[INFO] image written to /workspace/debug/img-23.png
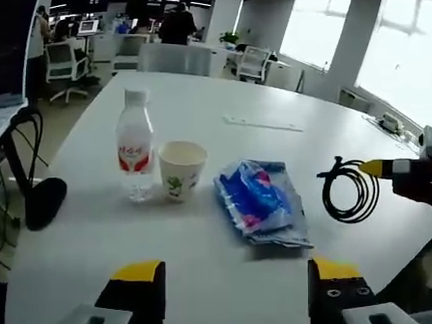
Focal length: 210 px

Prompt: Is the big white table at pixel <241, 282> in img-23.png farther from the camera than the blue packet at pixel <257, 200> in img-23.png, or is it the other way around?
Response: The blue packet

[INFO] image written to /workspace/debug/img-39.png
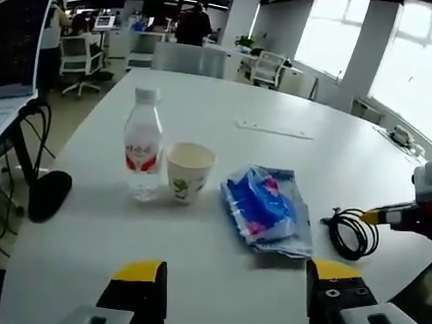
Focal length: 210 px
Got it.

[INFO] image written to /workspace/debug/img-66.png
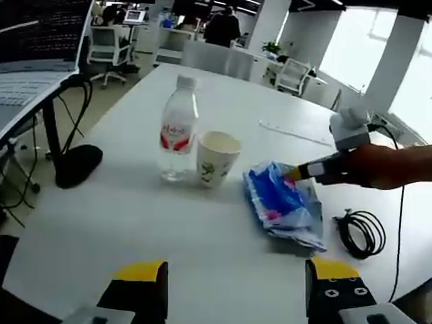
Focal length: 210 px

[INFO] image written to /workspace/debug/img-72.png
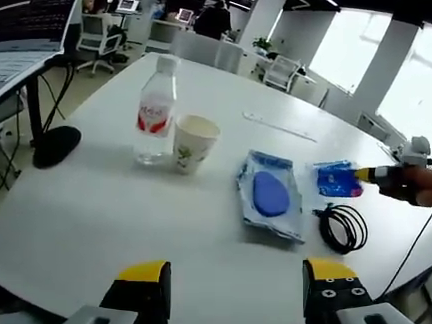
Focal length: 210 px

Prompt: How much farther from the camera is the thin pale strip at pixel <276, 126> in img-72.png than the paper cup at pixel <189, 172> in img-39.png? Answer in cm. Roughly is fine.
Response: 41 cm

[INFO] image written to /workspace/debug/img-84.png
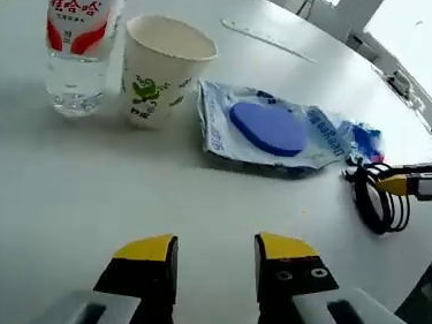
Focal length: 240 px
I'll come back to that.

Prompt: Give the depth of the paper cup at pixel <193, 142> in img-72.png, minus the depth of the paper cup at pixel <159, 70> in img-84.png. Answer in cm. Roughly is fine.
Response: 14 cm

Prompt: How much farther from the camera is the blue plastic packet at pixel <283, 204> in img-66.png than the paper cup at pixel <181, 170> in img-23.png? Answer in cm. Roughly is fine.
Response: 5 cm

